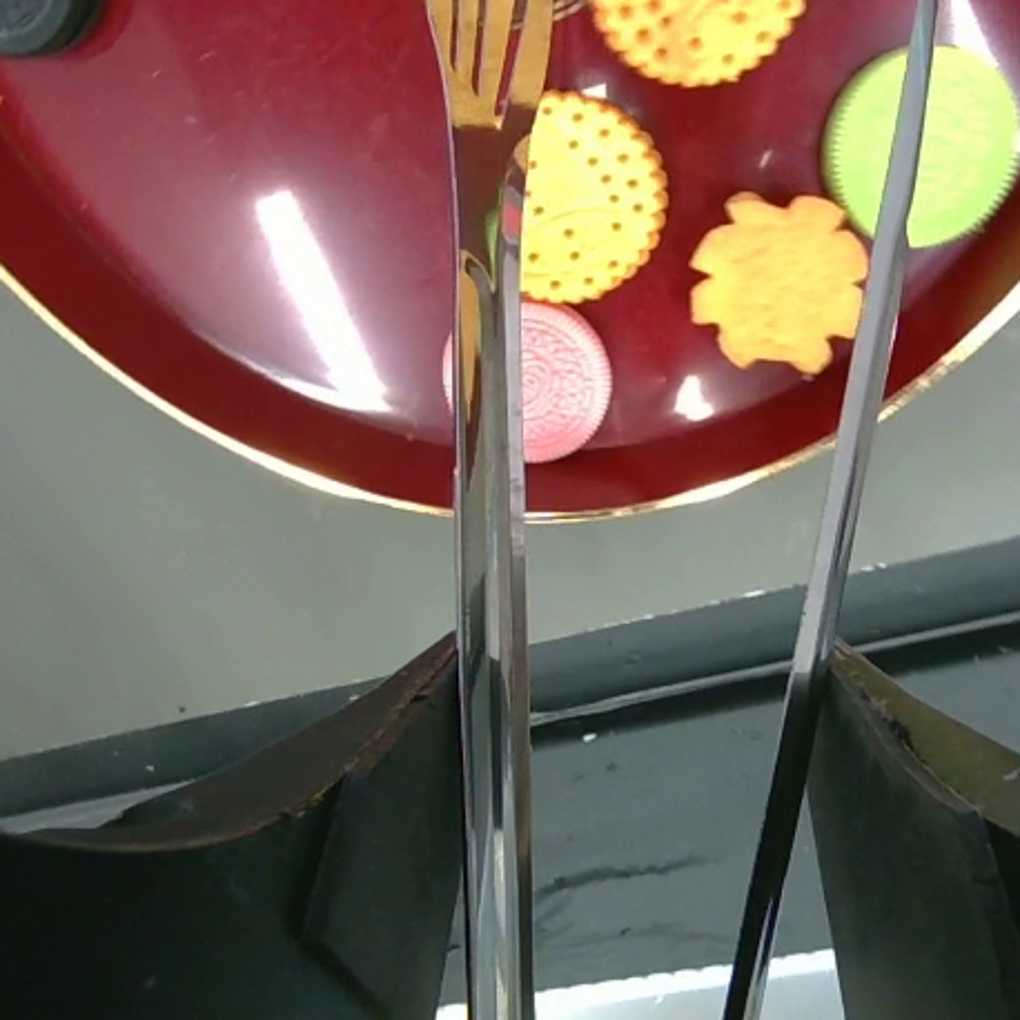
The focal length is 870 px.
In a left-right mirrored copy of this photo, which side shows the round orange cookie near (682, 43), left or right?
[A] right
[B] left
[B] left
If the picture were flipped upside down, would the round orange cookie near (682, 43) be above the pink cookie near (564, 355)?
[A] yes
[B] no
[B] no
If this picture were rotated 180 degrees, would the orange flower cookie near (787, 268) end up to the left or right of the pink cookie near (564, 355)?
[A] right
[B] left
[B] left
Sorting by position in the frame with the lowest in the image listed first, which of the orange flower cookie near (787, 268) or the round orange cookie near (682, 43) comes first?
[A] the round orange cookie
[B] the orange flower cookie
[B] the orange flower cookie
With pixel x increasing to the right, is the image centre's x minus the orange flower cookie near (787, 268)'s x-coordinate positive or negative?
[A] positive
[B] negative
[B] negative
